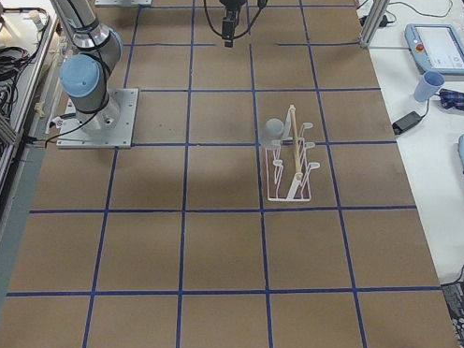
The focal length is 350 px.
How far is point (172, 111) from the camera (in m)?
1.25
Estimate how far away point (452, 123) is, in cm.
130.7
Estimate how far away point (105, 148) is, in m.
1.18
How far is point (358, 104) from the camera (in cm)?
125.9
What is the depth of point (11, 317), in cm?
91.5
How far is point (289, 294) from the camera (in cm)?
93.9
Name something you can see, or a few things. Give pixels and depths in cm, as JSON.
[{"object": "blue plaid umbrella", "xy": [448, 98], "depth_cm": 133.2}, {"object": "white wire cup rack", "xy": [287, 169], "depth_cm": 112.7}, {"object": "blue cup on desk", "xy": [430, 81], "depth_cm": 130.1}, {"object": "black power adapter", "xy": [403, 123], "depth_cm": 127.7}]
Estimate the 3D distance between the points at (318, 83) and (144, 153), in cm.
69.9
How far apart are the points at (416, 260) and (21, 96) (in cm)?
222.8
